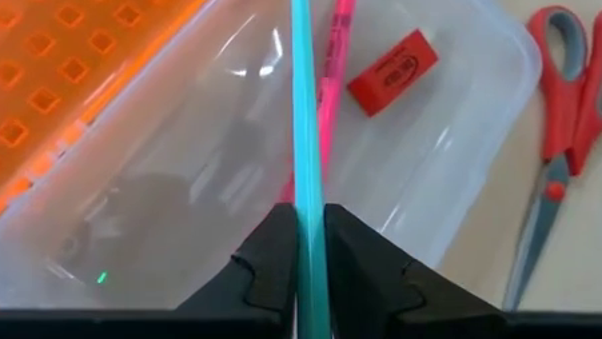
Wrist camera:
[INFO] red eraser pixel: x=393, y=72
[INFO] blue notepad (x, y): not visible
[INFO] camera depth of the spot at x=55, y=94: 6.9 inches
[INFO] closer to camera (the thin green pencil at x=305, y=94 vs the spot at x=547, y=240): the thin green pencil at x=305, y=94
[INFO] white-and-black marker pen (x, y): white-and-black marker pen not visible
[INFO] the pink-red pen at x=334, y=34 z distance from camera: 8.1 inches
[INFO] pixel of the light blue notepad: not in this picture
